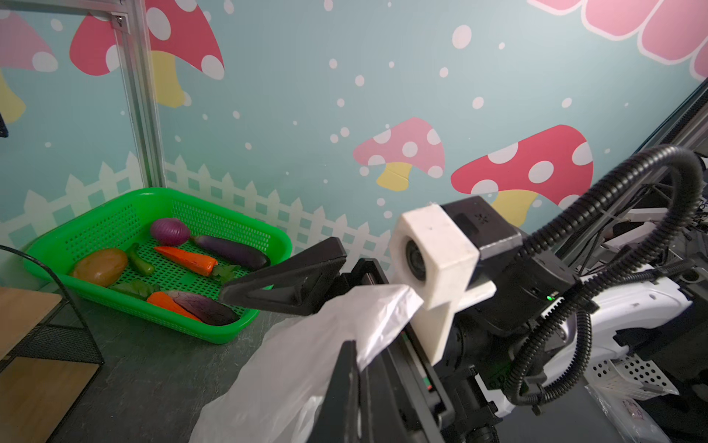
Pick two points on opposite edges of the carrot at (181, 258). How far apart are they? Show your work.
True size ~ 14.1 cm
Edges: (154, 249), (213, 268)
Size in the image = sqrt((213 - 154)**2 + (268 - 249)**2) = 62 px
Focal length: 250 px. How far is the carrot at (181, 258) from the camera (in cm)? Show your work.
Depth = focal length * true size / size in the image = 250 * 14.1 / 62 = 56.9 cm
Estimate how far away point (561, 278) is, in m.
0.145
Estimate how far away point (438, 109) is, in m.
0.480
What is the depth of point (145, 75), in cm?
50.3
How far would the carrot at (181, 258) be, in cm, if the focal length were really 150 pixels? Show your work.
Depth = focal length * true size / size in the image = 150 * 14.1 / 62 = 34.1 cm
